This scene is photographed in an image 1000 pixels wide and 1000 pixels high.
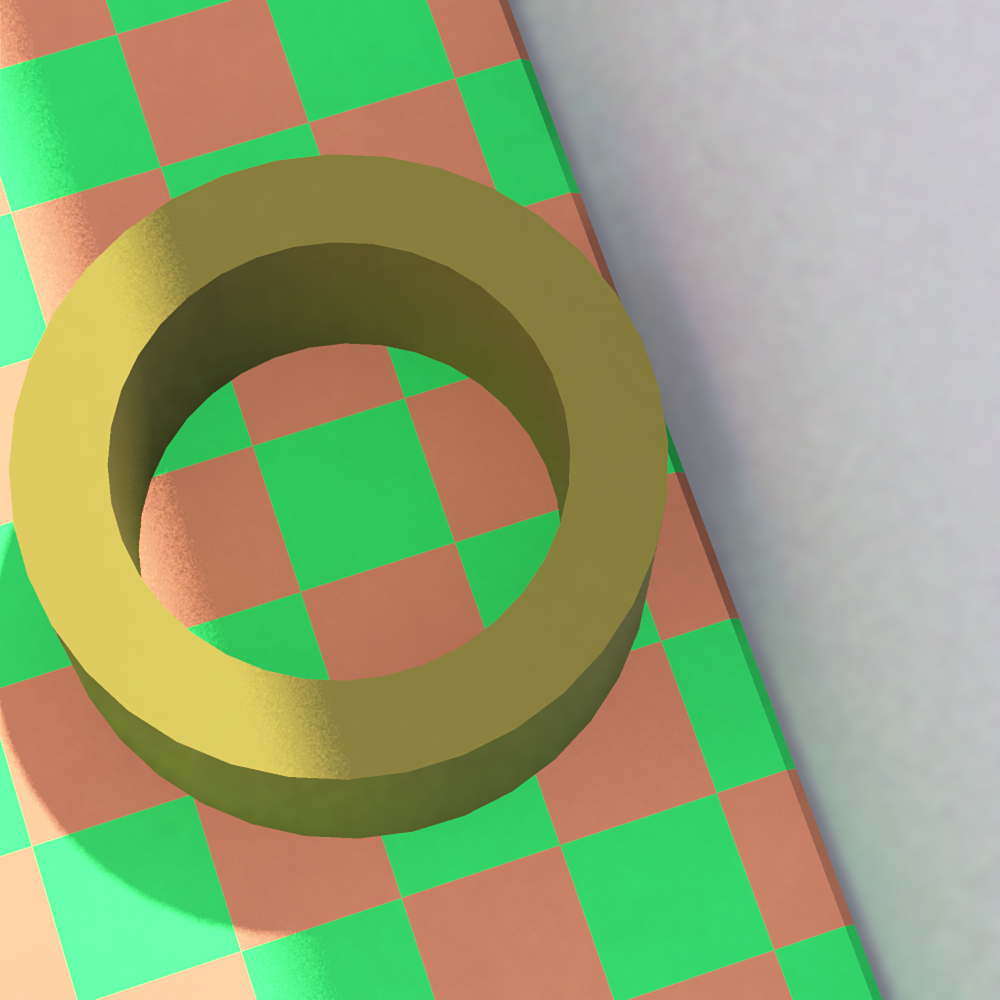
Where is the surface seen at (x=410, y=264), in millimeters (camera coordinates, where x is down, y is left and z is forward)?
(-40, 15, 500)

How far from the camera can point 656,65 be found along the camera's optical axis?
18.03 inches

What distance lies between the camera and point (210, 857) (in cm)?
51.2

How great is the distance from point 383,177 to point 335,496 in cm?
6.4

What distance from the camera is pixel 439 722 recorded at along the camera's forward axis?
47.0 centimetres

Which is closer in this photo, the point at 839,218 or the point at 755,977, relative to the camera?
the point at 839,218

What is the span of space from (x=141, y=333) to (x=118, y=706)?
63mm

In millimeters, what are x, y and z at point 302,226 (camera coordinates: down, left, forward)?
(-46, 33, 496)

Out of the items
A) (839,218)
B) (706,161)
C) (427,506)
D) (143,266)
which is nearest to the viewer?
(839,218)

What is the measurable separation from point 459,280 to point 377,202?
1.9 centimetres

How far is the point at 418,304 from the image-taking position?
1.696 feet

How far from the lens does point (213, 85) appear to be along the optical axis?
1.827 ft

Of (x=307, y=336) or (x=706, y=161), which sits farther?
(x=307, y=336)

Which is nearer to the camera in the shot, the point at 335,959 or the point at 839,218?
the point at 839,218

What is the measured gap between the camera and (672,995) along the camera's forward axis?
50.5 cm

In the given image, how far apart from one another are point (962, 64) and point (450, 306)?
0.696ft

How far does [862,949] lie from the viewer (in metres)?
0.510

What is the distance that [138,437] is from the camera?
51.1 centimetres

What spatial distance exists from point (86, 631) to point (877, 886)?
137 millimetres

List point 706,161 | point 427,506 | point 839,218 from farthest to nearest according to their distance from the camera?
point 427,506
point 706,161
point 839,218

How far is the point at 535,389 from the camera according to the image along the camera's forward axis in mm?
509

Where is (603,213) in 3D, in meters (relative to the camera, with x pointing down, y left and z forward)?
(-0.053, -0.019, 0.546)

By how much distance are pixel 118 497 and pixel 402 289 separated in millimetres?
61
